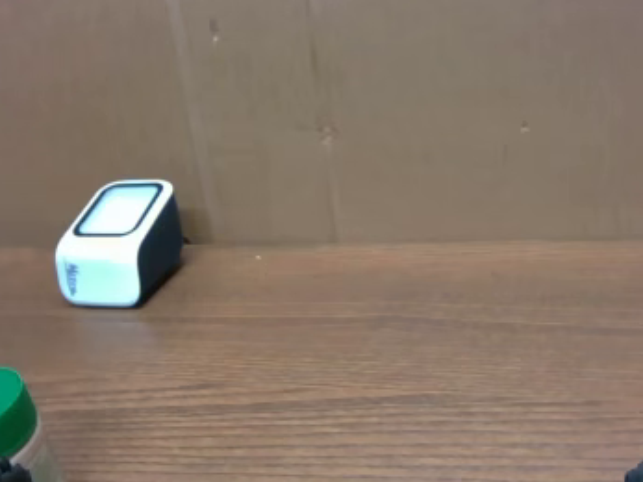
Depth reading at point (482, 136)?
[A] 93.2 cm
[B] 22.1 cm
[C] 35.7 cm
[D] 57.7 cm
[D]
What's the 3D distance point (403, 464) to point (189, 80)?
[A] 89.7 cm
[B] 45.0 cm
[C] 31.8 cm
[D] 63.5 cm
[B]
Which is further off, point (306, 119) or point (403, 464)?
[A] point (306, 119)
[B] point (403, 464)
[A]
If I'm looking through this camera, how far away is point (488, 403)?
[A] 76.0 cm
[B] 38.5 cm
[B]
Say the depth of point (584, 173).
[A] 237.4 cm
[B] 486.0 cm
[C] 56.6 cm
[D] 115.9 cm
[C]
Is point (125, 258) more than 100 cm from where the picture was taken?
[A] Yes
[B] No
[B]
